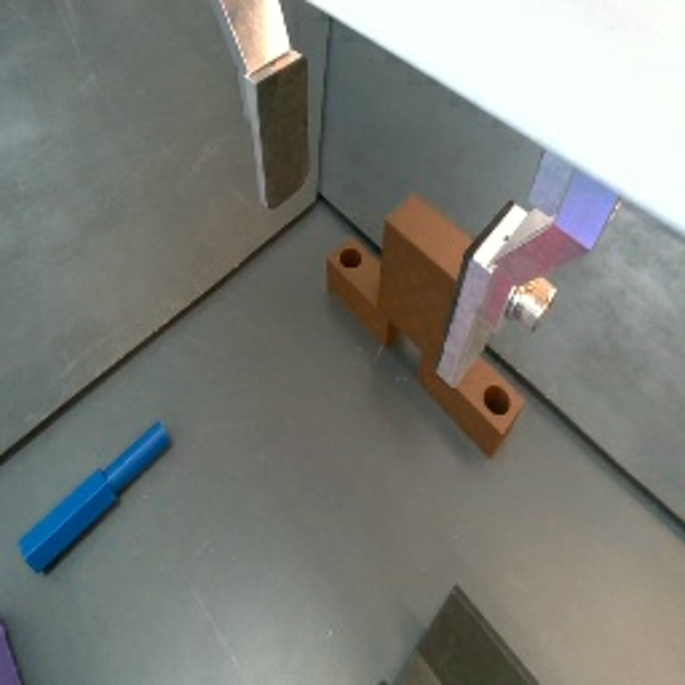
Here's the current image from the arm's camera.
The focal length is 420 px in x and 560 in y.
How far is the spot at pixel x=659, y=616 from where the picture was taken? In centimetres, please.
about 26.3 centimeters
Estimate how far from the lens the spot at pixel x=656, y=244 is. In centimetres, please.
about 29.2 centimeters
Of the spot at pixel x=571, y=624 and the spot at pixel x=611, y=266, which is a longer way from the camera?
the spot at pixel x=611, y=266
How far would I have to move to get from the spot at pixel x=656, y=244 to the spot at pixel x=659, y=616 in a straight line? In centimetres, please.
about 18.5 centimeters
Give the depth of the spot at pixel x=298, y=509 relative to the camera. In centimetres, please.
about 29.5 centimeters
